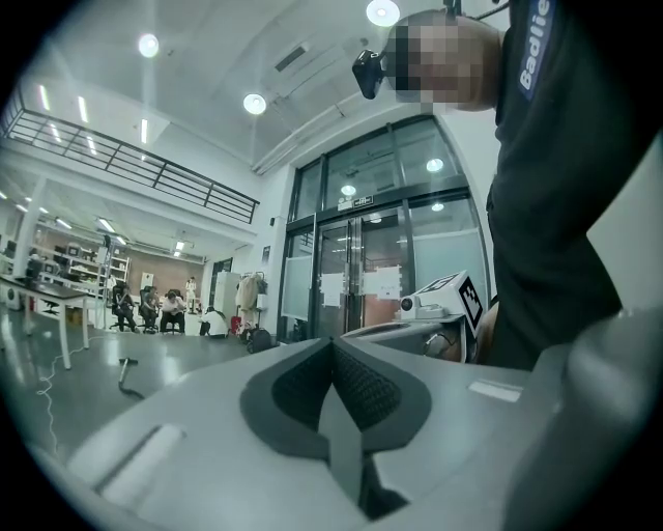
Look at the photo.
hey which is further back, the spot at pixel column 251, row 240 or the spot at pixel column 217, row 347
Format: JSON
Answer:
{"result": "spot at pixel column 251, row 240"}
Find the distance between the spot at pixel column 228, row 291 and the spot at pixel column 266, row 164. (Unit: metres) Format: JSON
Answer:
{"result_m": 3.7}
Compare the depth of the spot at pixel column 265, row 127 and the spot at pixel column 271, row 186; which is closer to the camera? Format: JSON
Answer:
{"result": "spot at pixel column 265, row 127"}
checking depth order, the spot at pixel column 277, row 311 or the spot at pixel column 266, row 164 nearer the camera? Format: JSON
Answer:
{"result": "spot at pixel column 277, row 311"}
